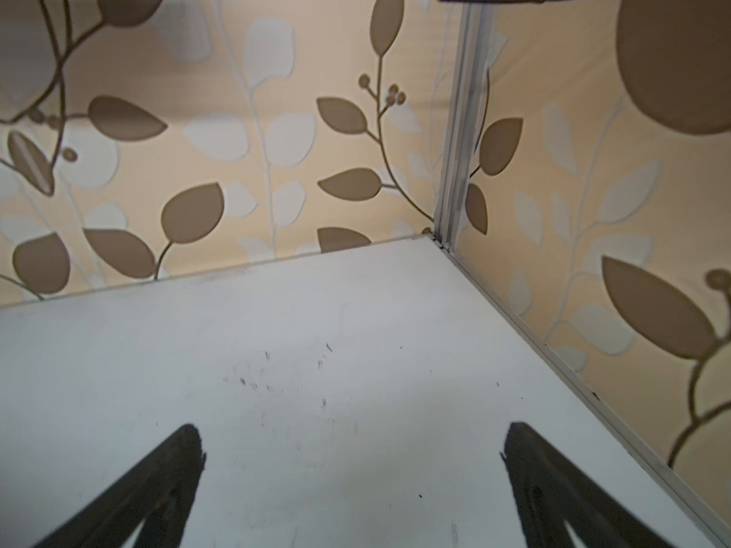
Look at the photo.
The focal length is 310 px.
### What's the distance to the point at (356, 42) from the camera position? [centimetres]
About 41.2 centimetres

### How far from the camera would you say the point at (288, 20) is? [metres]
About 0.377 metres

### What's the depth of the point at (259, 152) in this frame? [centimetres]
About 44.6 centimetres

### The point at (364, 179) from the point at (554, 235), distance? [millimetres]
About 287 millimetres

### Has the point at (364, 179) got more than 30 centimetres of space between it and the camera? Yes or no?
Yes

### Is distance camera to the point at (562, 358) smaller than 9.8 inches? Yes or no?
No

